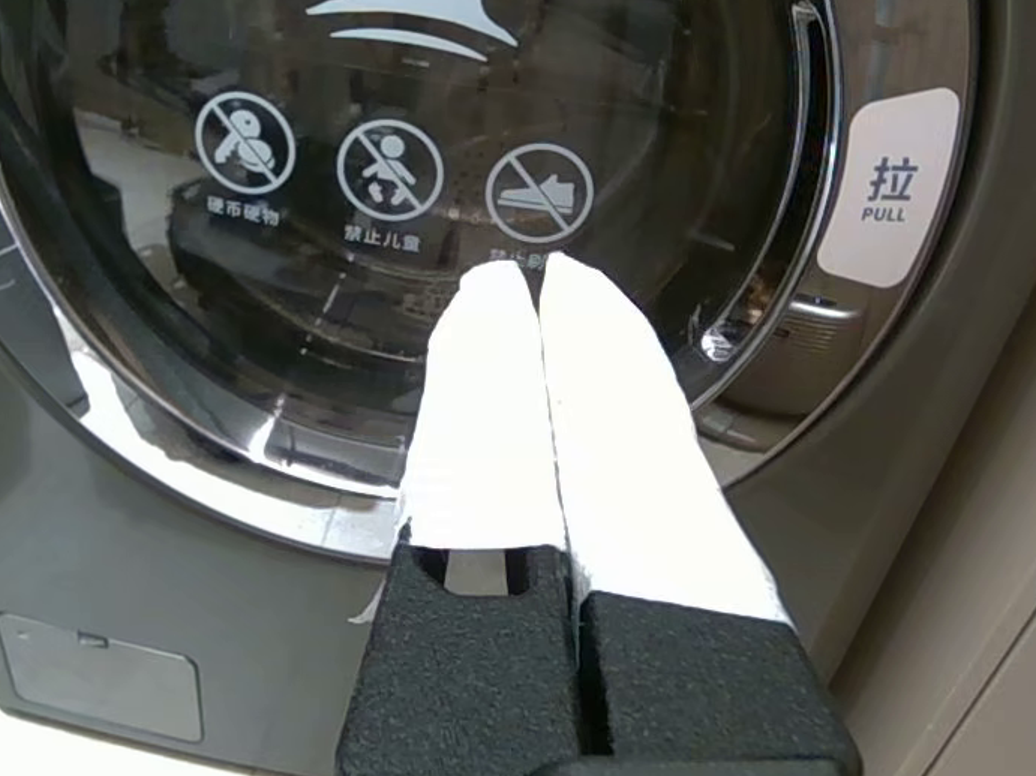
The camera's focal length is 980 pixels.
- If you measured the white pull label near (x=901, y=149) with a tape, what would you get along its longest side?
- 94mm
